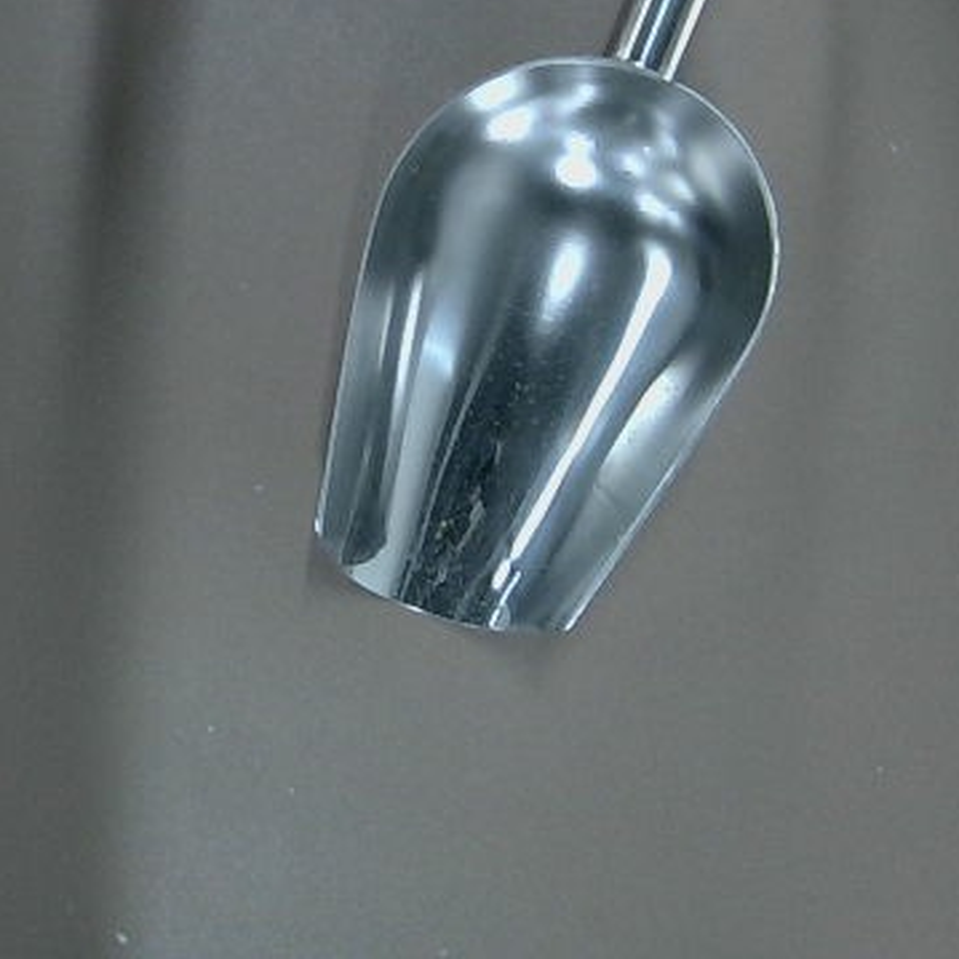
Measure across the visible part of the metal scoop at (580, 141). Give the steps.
True size ~ 8.2 cm
Edges: (474, 88), (775, 238)
Apparent size = sqrt((775 - 474)**2 + (238 - 88)**2) = 336 px
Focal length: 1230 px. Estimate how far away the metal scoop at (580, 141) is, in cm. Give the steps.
Depth = focal length * true size / apparent size = 1230 * 8.2 / 336 = 30.0 cm
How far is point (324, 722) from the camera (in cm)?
33.1
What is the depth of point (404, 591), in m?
0.323
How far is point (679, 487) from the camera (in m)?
0.338
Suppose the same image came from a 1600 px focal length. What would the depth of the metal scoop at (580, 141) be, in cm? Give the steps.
Depth = focal length * true size / apparent size = 1600 * 8.2 / 336 = 39.0 cm
